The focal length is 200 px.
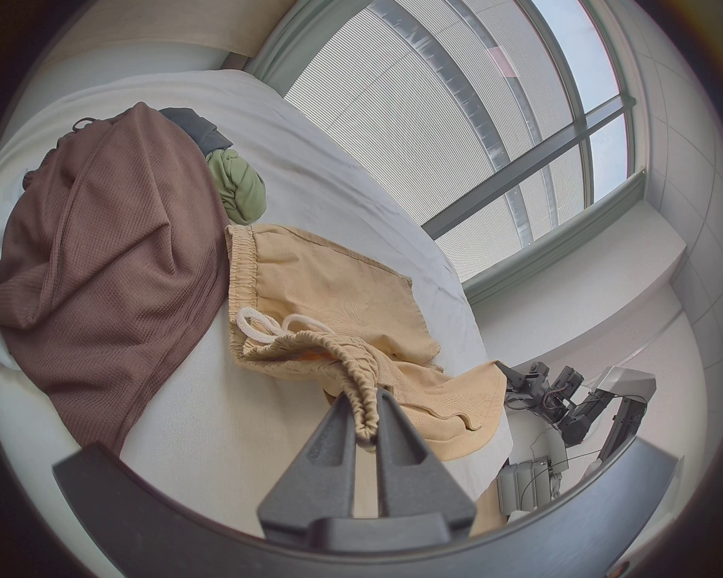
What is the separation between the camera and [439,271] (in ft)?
3.312

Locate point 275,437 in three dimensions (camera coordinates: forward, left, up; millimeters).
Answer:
(154, 85, -147)

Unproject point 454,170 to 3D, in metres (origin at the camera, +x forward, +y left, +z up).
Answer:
(1.152, -0.648, 0.834)

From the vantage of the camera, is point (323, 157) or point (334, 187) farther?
point (323, 157)

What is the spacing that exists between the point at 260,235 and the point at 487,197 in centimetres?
152.4

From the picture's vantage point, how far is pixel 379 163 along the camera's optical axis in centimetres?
110.9

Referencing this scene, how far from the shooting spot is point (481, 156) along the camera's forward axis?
1.062m

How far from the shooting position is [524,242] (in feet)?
4.980

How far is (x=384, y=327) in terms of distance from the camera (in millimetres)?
360

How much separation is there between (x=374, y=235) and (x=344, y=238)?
0.158 metres

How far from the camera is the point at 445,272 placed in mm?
1142

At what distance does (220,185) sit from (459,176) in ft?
4.871

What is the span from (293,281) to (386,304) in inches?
9.69

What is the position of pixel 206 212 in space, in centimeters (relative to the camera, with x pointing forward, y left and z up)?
(18.0, 18.0, 9.0)

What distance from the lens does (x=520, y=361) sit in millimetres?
1501

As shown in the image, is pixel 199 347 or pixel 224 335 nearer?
pixel 199 347

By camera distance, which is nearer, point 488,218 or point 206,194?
point 206,194

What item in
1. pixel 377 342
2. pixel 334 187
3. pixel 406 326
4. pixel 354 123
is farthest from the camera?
pixel 354 123

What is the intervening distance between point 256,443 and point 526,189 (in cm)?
194.1

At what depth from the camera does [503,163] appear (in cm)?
108.7

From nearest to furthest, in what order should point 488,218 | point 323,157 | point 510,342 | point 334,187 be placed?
point 334,187 → point 323,157 → point 488,218 → point 510,342

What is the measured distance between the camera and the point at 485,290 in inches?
70.23

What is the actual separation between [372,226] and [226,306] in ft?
1.603
